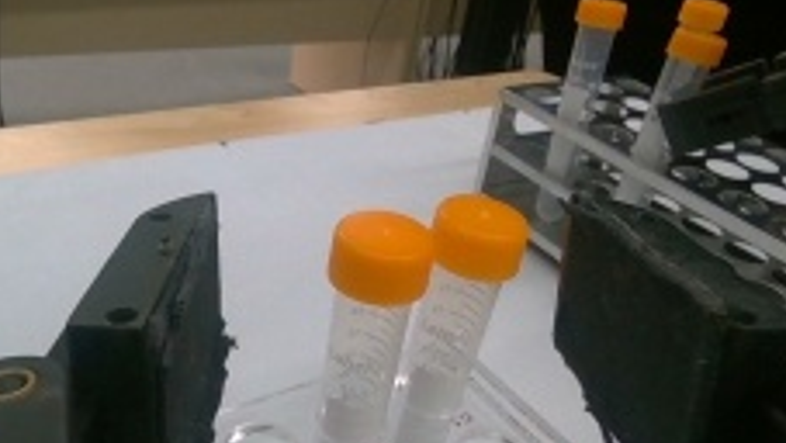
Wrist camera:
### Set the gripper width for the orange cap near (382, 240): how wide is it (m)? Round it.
0.02 m

